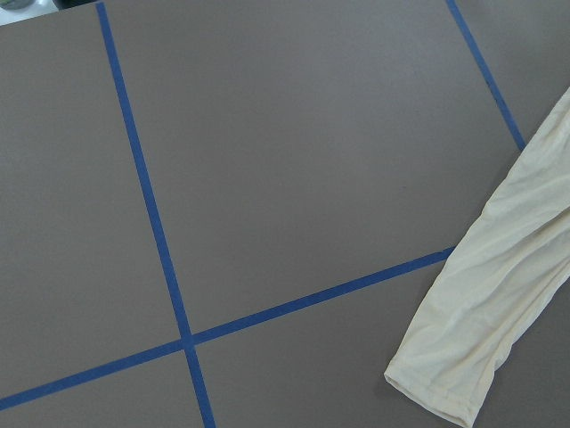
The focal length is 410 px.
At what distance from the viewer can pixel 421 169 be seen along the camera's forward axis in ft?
1.46

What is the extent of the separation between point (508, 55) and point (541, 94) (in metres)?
0.06

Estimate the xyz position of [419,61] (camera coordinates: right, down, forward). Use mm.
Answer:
(153, -178, 476)

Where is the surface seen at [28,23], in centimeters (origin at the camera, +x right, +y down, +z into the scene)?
(-29.1, -21.8, 46.6)

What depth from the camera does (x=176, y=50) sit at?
46.6 cm

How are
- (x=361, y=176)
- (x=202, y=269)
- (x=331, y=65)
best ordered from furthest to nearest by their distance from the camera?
(x=331, y=65) → (x=361, y=176) → (x=202, y=269)

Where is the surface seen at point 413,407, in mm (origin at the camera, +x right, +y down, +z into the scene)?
(120, 179, 386)

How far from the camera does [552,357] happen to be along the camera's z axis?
40.2 cm

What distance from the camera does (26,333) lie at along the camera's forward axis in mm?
387

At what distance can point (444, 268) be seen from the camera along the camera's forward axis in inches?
16.30

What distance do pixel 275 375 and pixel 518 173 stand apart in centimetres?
32.6

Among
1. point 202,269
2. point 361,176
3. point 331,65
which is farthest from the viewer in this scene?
point 331,65

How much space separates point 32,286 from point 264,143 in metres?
0.27

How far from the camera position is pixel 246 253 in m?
0.41

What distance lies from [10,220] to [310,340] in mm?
320

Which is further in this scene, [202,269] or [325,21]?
[325,21]

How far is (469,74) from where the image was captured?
47.4 cm

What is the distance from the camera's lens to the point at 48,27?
466mm

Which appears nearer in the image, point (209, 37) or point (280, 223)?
point (280, 223)

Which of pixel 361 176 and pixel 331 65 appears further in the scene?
pixel 331 65

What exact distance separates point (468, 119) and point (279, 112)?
0.21 metres

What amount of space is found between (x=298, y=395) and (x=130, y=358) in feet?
0.53

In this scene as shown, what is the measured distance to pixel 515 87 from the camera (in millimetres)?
473
